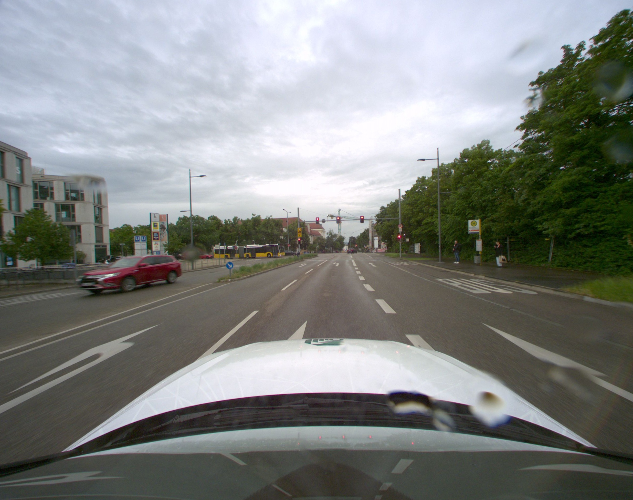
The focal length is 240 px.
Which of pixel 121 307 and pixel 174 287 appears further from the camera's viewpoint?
pixel 174 287

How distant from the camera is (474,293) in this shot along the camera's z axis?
8.11 metres

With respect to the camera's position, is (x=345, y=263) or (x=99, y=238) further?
(x=99, y=238)

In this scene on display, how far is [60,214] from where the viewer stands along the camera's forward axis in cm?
4430

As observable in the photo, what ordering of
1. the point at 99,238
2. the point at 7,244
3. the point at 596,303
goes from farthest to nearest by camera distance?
1. the point at 99,238
2. the point at 7,244
3. the point at 596,303

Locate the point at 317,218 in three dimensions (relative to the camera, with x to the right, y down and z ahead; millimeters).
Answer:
(-523, -4479, 35639)

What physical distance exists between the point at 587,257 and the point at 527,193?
4682 millimetres

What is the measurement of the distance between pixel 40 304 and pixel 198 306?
7263 millimetres

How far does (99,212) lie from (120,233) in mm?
32712

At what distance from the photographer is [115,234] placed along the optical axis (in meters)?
76.4

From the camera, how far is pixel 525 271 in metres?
12.4

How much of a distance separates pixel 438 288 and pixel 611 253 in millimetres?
9156

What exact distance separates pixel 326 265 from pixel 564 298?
1540cm

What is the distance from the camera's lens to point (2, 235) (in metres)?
12.8

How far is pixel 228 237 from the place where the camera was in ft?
257

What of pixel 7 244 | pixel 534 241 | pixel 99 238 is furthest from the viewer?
pixel 99 238

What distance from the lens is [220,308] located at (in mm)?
6329

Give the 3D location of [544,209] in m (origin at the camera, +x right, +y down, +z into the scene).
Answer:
(13.01, -2.23, 13.76)

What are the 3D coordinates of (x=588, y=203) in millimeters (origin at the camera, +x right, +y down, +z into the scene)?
(12917, -2123, 11423)

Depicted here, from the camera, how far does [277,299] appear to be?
708 cm

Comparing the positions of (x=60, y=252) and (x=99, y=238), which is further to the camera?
(x=99, y=238)

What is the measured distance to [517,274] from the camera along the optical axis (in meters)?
11.6

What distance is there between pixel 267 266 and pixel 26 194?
1548 inches
